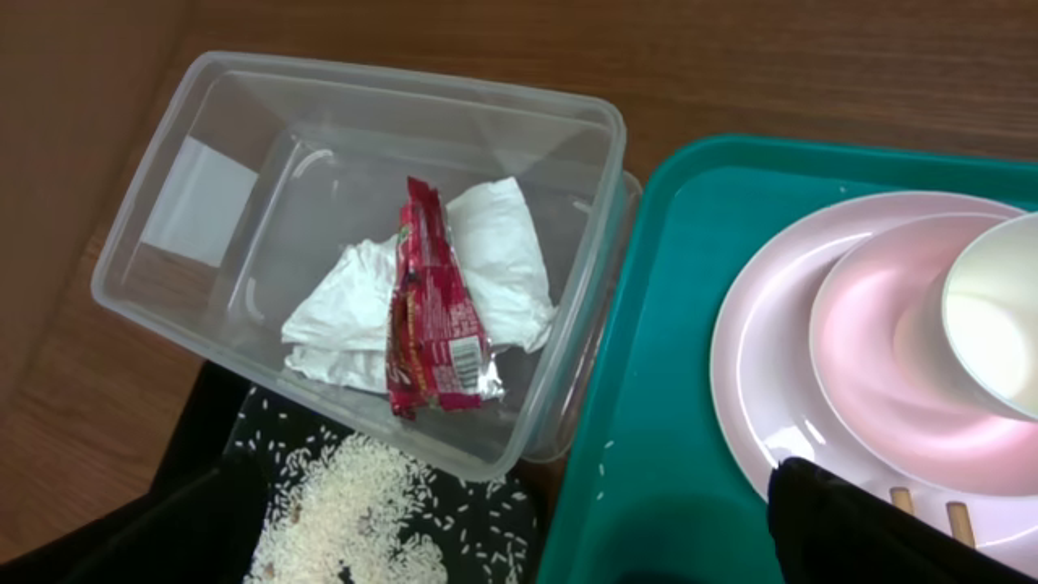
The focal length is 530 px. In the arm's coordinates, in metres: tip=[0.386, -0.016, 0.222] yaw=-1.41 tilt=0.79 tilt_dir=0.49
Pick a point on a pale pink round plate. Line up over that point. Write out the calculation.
Pale pink round plate: at (776, 419)
Where the gripper would land: (640, 456)
Offset right in the picture: about 0.072 m
Offset up in the picture: about 0.020 m
Picture right, in the arm's axes = (cos(yaw), sin(yaw)) = (cos(-1.41), sin(-1.41)) = (0.160, -0.987)
Picture up, in the arm's axes = (-sin(yaw), cos(yaw)) = (0.987, 0.160)
Move = offset right * picture right + offset up * picture up = 0.072 * (0.160, -0.987) + 0.020 * (0.987, 0.160) = (0.031, -0.068) m
Target = tip + move = (0.386, -0.016) + (0.031, -0.068) = (0.417, -0.084) m
Distance to move = sqrt(0.031^2 + (-0.068)^2) = 0.075 m
Lined up before moving (within 0.02 m)? 0.075 >= 0.02, so no
